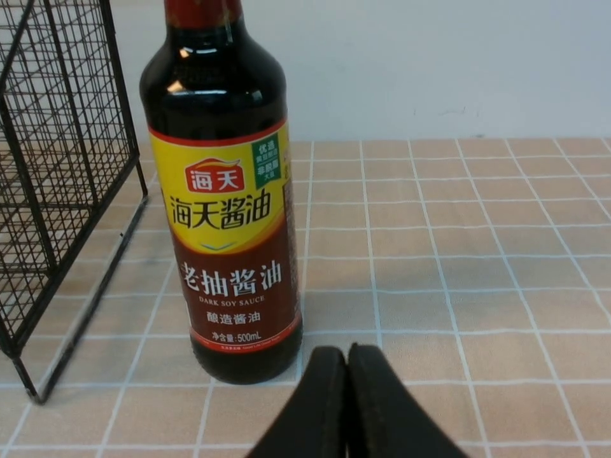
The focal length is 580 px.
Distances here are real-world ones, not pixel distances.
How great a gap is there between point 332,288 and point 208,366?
0.112 meters

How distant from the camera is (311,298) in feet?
1.321

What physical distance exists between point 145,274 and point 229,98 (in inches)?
9.13

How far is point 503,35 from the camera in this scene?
21.53 inches

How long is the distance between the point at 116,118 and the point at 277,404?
377 millimetres

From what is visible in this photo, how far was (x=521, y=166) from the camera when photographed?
550 millimetres

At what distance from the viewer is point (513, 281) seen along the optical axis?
0.405 meters

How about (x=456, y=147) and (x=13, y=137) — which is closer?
(x=13, y=137)

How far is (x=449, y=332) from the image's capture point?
1.197 feet

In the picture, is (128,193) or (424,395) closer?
(424,395)

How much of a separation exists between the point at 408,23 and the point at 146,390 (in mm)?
400

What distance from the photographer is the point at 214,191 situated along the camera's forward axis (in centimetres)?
26.2

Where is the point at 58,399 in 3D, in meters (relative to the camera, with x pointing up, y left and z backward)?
(-0.099, 0.142, -0.340)

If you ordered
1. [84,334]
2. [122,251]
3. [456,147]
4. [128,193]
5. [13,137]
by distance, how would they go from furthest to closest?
[456,147]
[128,193]
[122,251]
[84,334]
[13,137]

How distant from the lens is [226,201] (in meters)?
0.266

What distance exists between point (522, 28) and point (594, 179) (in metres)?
0.156

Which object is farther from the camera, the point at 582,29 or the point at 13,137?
the point at 582,29

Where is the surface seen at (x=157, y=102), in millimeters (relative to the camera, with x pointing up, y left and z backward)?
(53, 62, -246)

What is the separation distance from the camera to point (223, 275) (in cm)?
29.1

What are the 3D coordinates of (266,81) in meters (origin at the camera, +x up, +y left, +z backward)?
(0.063, 0.017, -0.250)

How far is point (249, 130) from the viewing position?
0.820ft

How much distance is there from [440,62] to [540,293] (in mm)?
271

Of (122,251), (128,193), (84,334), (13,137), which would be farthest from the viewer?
(128,193)
